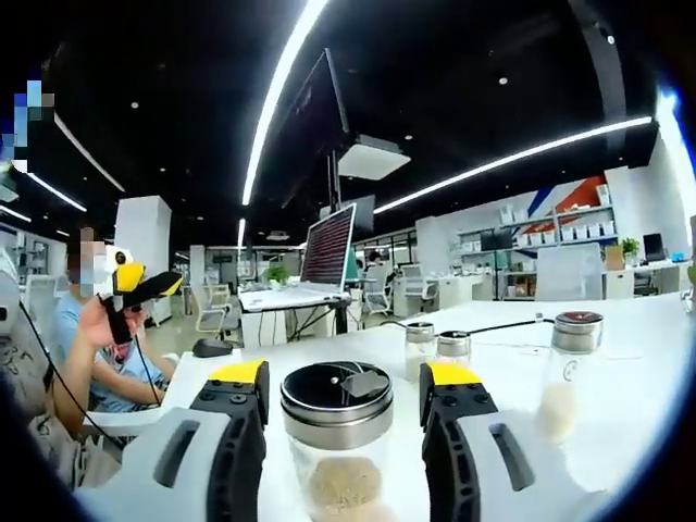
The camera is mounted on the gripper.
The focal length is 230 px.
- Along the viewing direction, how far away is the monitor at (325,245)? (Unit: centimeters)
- 73.3 centimeters
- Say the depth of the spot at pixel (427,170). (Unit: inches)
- 158.2 inches
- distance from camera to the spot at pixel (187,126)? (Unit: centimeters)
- 216.6 centimeters
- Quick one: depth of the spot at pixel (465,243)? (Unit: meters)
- 4.993 meters
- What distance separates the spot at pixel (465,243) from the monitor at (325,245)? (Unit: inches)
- 204.6 inches
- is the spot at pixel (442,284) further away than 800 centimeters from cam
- No
